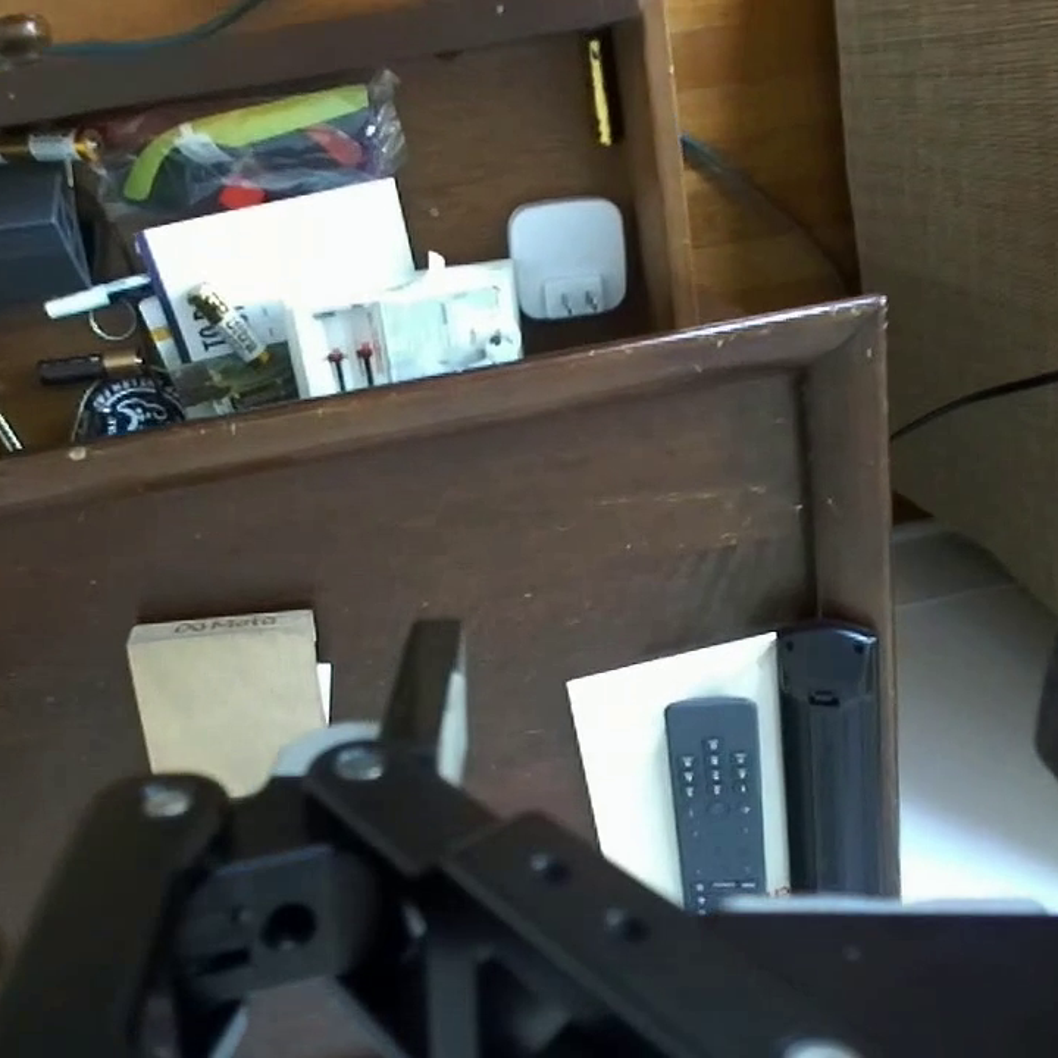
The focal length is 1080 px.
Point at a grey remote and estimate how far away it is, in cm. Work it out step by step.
Position in the image: (709, 722)
Edge pixels: (674, 807), (761, 803)
Size in the image = √((761 - 674)² + (807 - 803)²) = 87 px
True size ≈ 4.3 cm
Distance from the camera = focal length × true size / size in the image = 1080 × 4.3 / 87 = 53.4 cm
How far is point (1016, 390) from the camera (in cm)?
75.5
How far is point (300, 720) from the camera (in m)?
0.500
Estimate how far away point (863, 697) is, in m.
0.521
